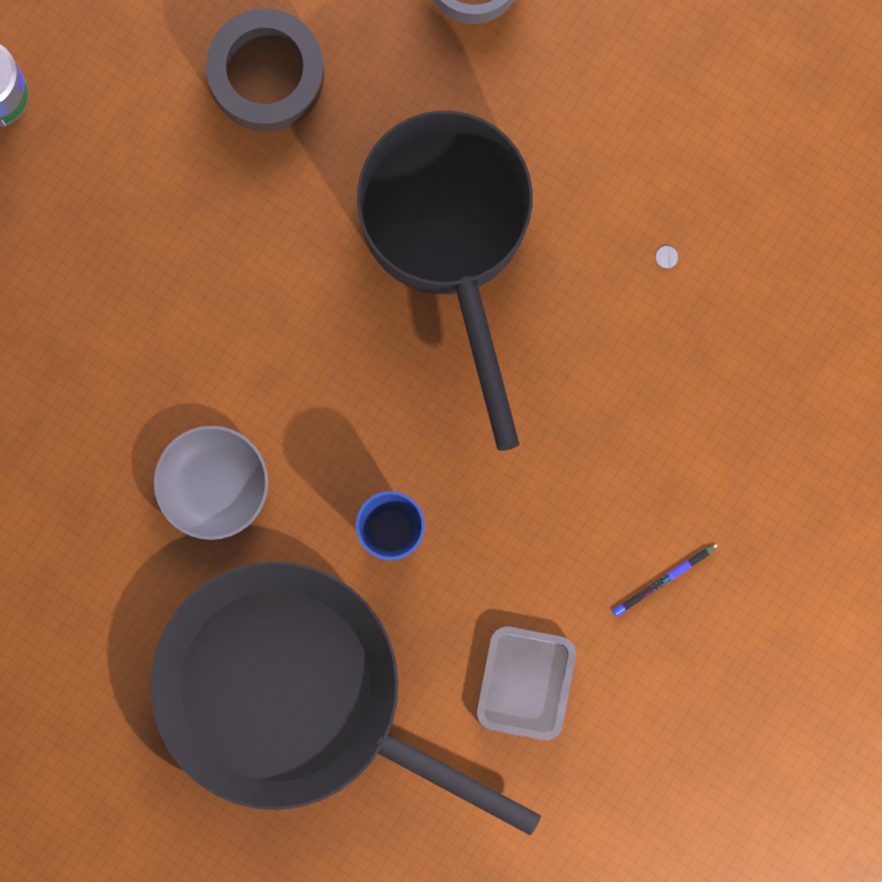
Prompt: In this picture, how far from the camera is the bowl at pixel x=211, y=482?
Response: 3.47m

Prompt: What is the depth value of the spot at x=483, y=685?
Response: 3.43m

Prompt: how far between the pot at pixel x=450, y=223 and the bowl at pixel x=211, y=482
Response: 0.35m

